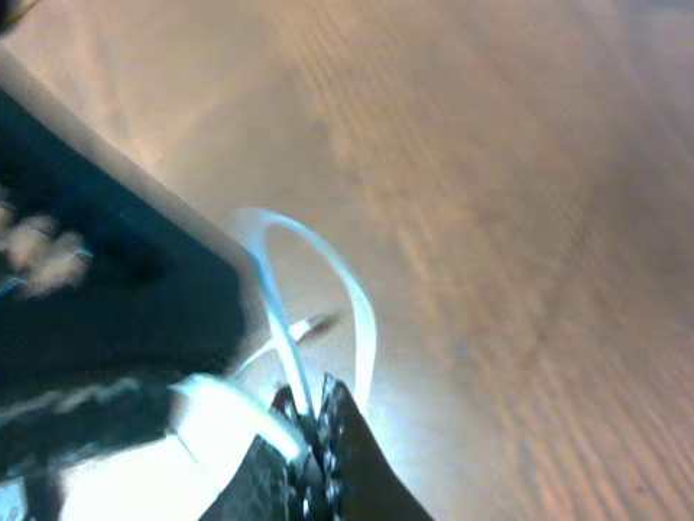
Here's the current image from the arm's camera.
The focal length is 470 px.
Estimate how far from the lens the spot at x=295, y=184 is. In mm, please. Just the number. 418
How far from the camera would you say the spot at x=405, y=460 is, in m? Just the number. 0.334
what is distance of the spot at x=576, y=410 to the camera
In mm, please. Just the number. 313
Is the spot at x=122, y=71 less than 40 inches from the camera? Yes
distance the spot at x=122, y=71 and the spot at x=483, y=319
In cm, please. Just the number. 48.5
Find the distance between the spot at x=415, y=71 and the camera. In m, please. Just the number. 0.411
